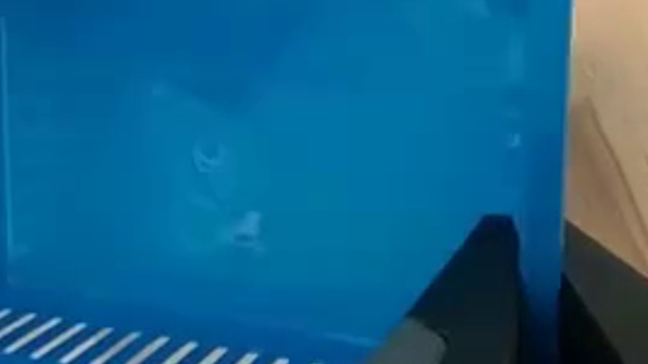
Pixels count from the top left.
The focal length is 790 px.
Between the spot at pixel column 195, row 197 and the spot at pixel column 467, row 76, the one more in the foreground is the spot at pixel column 467, row 76.
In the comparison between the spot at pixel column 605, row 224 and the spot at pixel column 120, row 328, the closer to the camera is the spot at pixel column 605, row 224.
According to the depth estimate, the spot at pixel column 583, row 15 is 18 centimeters from the camera.
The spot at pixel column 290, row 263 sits 18 centimeters from the camera.
